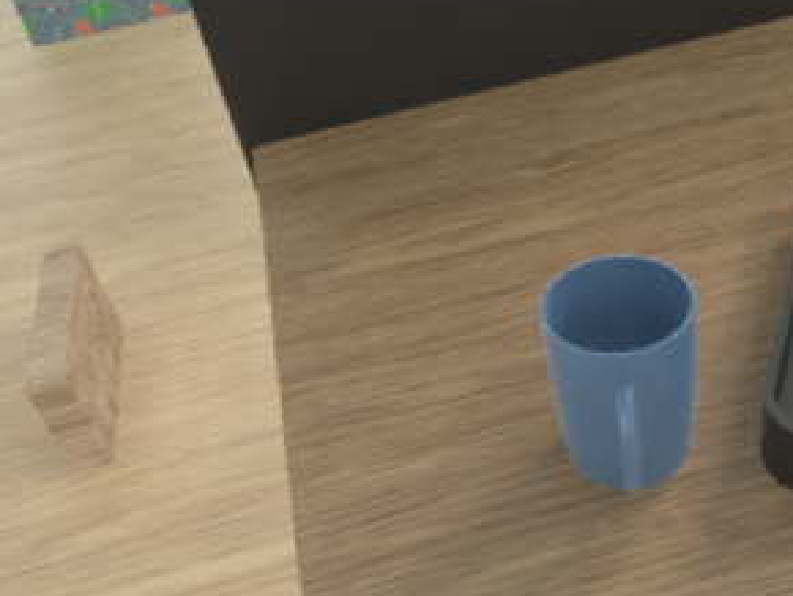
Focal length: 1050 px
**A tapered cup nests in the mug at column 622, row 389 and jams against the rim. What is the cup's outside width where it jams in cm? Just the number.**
8.0

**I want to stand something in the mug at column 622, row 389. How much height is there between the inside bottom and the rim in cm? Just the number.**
11.0

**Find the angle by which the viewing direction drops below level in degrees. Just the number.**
38

